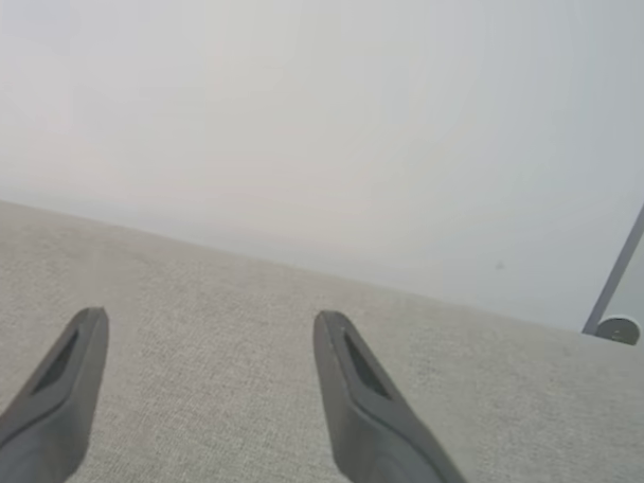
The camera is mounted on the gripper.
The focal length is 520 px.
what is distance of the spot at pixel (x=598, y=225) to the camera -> About 565mm from the camera.
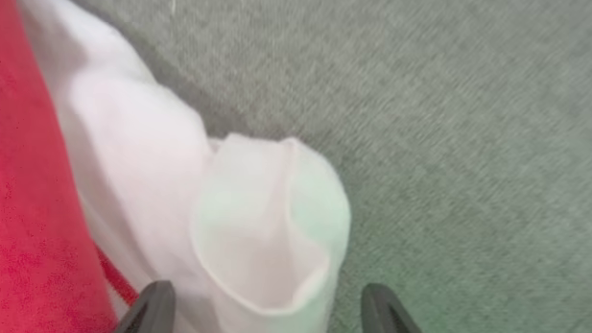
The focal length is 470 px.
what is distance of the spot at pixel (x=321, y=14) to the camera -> About 143mm from the camera.
